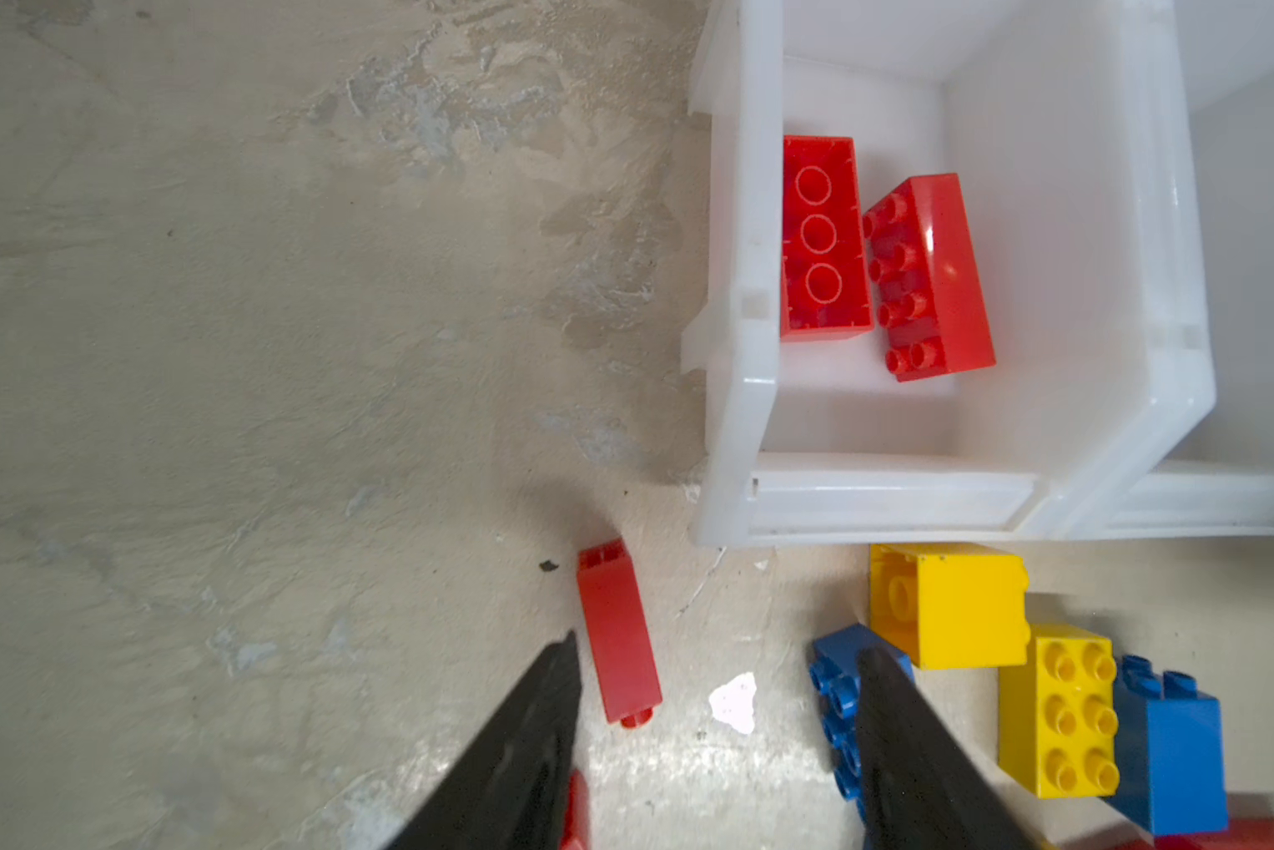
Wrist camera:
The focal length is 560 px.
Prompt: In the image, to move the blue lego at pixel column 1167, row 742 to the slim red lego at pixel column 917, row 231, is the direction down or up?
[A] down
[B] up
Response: [B]

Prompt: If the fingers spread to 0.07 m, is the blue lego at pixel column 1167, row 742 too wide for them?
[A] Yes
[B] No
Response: [B]

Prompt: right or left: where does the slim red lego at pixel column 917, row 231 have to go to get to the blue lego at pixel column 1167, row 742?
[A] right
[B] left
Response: [A]

